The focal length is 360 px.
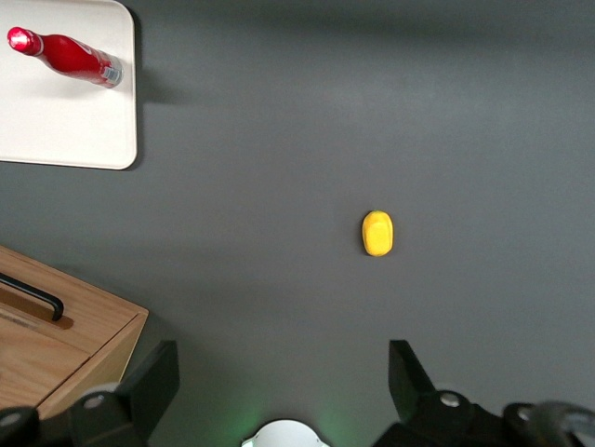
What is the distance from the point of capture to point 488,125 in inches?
23.73

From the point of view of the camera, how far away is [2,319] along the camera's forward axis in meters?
0.515

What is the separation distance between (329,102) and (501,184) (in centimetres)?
33.3

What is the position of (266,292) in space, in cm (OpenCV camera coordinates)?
(-6.7, 13.0, 67.3)

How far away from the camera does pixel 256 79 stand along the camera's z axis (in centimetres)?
59.0

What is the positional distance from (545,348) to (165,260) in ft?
2.463

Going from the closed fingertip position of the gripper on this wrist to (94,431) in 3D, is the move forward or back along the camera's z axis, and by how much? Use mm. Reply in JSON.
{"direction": "back", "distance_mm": 69}

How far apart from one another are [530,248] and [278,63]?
553mm

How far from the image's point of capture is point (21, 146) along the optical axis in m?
0.615

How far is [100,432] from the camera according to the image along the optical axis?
8.5 centimetres

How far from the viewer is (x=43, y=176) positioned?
628 mm

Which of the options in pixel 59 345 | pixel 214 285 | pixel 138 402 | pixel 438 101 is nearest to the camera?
pixel 138 402

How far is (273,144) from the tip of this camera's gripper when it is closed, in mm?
497

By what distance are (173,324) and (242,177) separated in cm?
31.7

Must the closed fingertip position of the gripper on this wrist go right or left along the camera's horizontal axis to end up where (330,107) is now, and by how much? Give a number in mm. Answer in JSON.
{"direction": "right", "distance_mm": 57}

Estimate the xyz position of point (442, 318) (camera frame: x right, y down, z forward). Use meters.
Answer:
(0.269, 0.180, 0.681)

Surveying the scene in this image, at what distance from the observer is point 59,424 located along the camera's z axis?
0.312 ft

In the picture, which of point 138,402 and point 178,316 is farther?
point 178,316

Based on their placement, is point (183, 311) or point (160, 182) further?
point (183, 311)

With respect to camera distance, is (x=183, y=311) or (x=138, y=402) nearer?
(x=138, y=402)

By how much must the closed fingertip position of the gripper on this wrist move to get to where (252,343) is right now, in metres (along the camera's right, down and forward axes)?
(-0.087, 0.179, 0.542)

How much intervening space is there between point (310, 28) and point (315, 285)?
0.439m

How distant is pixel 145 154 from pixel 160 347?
0.558 m

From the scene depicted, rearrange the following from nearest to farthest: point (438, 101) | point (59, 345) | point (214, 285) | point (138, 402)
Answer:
point (138, 402) → point (59, 345) → point (438, 101) → point (214, 285)

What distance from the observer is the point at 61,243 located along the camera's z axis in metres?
0.654

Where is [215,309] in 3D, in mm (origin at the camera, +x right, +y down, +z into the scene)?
(-165, 163, 682)

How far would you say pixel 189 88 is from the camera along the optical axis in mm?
595
